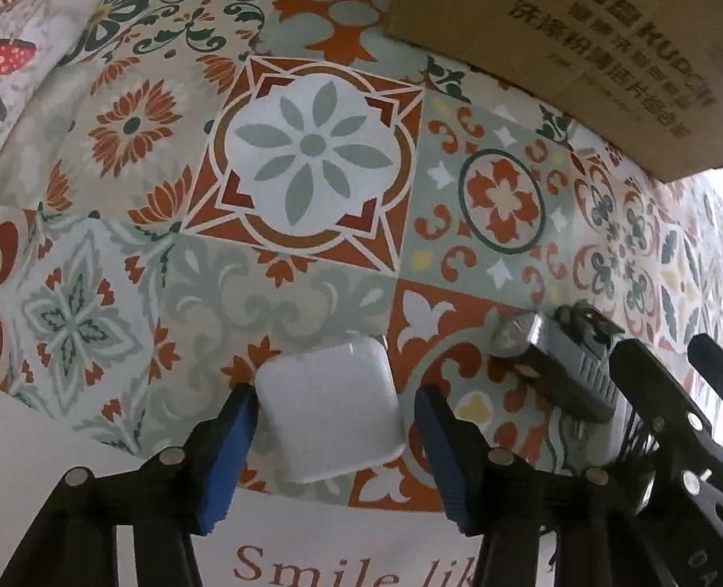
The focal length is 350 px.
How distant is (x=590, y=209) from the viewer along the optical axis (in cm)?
16.3

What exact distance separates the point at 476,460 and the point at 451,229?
0.099m

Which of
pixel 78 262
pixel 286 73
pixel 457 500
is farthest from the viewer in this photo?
pixel 286 73

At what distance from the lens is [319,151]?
0.140 meters

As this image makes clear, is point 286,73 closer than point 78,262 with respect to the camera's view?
No

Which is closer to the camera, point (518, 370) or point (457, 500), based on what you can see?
point (457, 500)

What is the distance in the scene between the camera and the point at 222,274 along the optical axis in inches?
5.09

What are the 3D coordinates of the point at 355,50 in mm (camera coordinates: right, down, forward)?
(-1, -127, 148)

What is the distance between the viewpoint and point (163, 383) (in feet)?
0.398

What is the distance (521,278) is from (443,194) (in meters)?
0.053

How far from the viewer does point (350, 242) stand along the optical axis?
13.9 cm

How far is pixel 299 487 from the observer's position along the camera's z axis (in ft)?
0.414

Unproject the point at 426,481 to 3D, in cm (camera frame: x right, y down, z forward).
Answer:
(3.0, 8.2, 13.5)

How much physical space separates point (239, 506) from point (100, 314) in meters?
0.104

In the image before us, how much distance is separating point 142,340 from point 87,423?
53mm

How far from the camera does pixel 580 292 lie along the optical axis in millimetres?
156

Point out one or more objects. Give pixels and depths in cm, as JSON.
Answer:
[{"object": "white square charger block", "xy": [333, 410], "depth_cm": 10.4}, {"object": "black flashlight", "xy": [553, 365], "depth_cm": 11.9}]

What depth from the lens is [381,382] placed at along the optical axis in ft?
0.350
